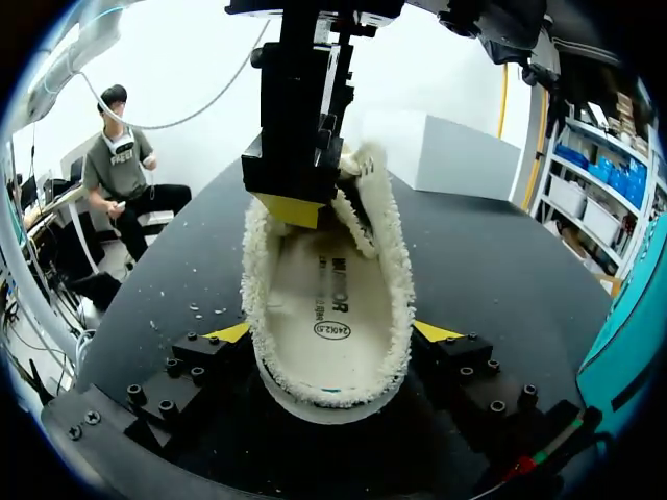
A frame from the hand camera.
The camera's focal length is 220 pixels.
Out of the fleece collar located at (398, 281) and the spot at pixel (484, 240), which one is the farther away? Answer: The spot at pixel (484, 240).
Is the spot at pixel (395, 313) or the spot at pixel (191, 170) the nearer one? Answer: The spot at pixel (395, 313).
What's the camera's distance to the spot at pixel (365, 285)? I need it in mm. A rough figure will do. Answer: 126 mm.
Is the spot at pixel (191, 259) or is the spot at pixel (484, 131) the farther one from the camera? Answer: The spot at pixel (484, 131).
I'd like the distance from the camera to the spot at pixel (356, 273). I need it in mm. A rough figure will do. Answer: 135 mm.
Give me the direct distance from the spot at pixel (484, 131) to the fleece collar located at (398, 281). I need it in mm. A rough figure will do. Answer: 1939 mm.
